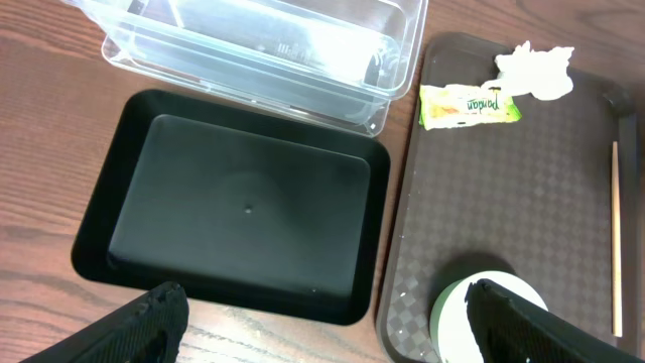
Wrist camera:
[request] Along the gripper's pointing direction, how far is the fingertip plane from the black tray seen at (x=234, y=212)?
[a] 75.3 cm
[b] 22.2 cm
[c] 12.1 cm
[d] 40.9 cm
[reply] b
[request] lateral delta fingertips to the black tray seen at (x=234, y=212)
[a] 9.5 cm to the right
[b] 9.5 cm to the left
[reply] b
